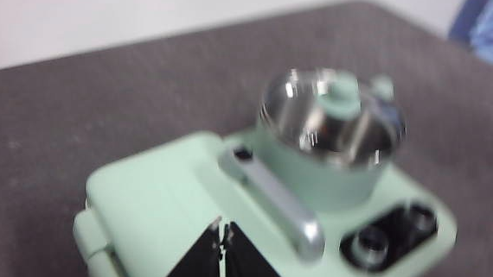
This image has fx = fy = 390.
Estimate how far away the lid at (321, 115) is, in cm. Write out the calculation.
Real size ≈ 15.7 cm
Edges: (261, 107), (404, 127)
Size in pixels = √((404 − 261)² + (127 − 107)²) = 144 px
Depth = focal length × real size / size in pixels = 390 × 15.7 / 144 = 42.5 cm
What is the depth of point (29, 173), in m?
0.513
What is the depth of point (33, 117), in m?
0.587
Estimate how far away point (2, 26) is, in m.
0.634
